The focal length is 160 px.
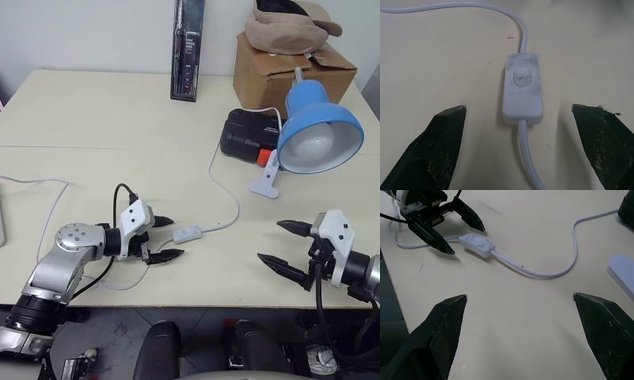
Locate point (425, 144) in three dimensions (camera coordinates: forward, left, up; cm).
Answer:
(6.1, 3.2, -2.0)

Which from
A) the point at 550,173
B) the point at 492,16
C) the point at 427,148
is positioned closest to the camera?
the point at 427,148

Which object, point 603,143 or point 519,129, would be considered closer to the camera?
point 603,143

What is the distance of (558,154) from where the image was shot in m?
0.101

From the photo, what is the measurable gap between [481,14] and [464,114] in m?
0.139

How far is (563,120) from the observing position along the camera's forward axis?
115 millimetres

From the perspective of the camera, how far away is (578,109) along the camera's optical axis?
93mm

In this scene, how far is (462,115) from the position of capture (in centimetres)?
10.0

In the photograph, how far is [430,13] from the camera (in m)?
0.185

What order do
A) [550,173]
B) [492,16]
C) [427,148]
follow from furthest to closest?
[492,16] → [550,173] → [427,148]

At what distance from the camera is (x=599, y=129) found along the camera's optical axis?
0.073m

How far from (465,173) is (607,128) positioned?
0.080 metres

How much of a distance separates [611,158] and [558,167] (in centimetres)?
3.9

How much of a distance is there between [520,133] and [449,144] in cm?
4.3

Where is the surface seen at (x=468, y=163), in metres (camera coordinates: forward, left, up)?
(0.096, 0.024, -0.042)

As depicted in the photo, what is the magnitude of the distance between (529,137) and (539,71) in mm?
46

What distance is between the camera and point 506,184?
0.091 metres

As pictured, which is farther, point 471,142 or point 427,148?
point 471,142

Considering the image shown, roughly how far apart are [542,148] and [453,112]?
0.061 metres

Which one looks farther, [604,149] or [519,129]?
[519,129]

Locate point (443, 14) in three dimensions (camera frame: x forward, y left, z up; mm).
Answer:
(186, 77, 98)

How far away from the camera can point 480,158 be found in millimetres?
98

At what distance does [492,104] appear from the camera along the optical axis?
0.120m
